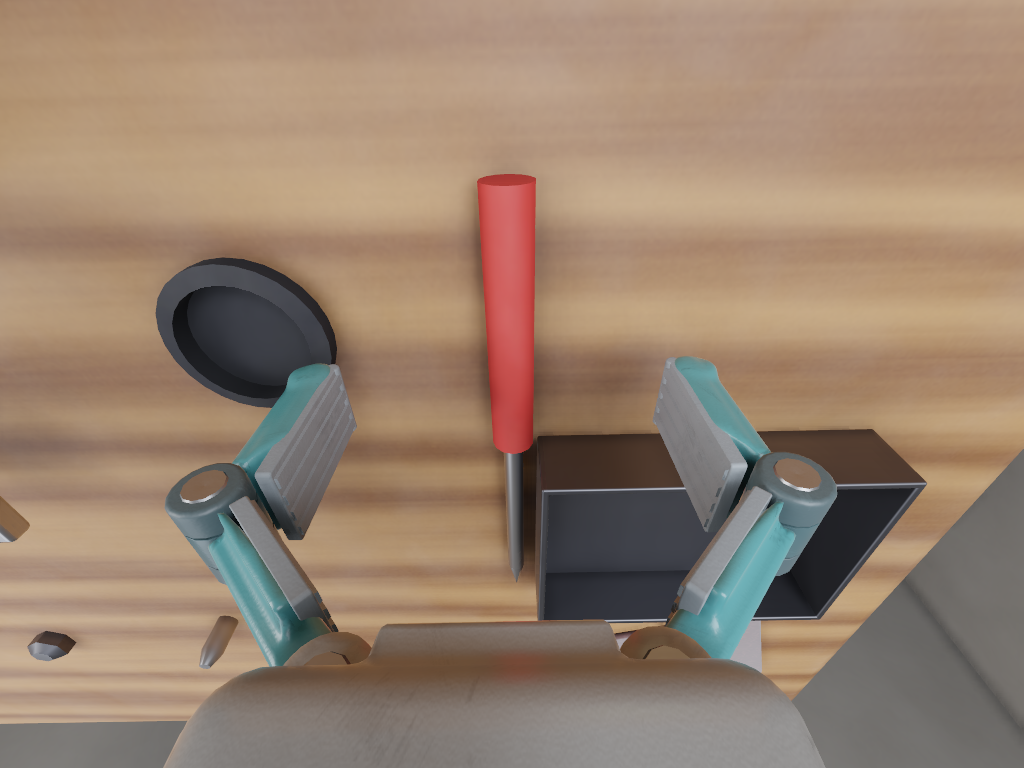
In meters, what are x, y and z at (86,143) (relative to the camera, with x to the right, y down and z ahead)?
(-0.116, -0.065, 0.118)

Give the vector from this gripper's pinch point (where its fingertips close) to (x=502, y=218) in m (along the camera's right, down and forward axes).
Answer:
(0.000, -0.046, -0.021)

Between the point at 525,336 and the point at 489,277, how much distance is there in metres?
0.022

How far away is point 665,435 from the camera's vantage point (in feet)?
0.426

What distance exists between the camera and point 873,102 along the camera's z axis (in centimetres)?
11.4

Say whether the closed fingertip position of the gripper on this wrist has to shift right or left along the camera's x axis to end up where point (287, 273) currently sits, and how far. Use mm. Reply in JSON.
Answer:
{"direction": "left", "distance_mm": 70}

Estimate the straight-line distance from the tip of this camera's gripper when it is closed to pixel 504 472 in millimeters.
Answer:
70

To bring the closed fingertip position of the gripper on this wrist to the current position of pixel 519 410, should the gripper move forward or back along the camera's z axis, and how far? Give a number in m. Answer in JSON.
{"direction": "forward", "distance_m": 0.018}

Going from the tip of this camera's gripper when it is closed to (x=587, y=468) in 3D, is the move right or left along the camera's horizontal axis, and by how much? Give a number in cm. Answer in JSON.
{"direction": "right", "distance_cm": 3.1}

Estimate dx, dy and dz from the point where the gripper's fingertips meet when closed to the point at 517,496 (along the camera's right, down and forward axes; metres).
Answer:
(0.005, 0.046, 0.051)

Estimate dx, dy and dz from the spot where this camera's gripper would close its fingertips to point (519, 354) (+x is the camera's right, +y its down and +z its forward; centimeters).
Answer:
(0.5, -1.2, 0.5)

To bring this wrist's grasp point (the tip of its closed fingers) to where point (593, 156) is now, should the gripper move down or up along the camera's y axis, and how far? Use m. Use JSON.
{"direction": "up", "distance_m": 0.066}

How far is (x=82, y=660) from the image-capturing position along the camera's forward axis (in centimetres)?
30.2

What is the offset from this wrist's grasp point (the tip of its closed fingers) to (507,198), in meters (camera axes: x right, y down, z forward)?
(0.001, -0.050, -0.024)

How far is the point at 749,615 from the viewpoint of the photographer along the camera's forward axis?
0.246 ft

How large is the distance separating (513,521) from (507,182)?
0.142 metres

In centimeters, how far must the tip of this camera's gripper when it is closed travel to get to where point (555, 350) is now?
3.2

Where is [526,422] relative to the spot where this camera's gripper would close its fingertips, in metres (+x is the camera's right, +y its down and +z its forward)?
(0.008, 0.012, 0.023)

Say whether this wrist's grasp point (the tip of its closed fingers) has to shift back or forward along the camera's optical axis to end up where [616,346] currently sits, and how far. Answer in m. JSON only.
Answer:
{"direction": "forward", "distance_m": 0.021}
